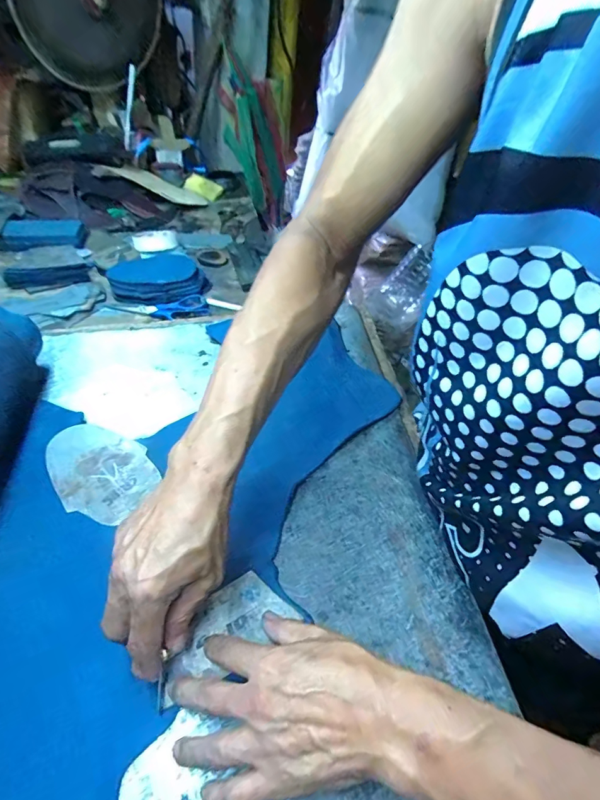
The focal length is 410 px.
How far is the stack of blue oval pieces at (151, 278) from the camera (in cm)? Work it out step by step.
Edges: (111, 291), (202, 271)
True size: about 15.7 cm
Apparent size = sqrt((202 - 111)^2 + (291 - 271)^2) = 93 px
Depth = focal length * true size / apparent size = 410 * 15.7 / 93 = 69.2 cm
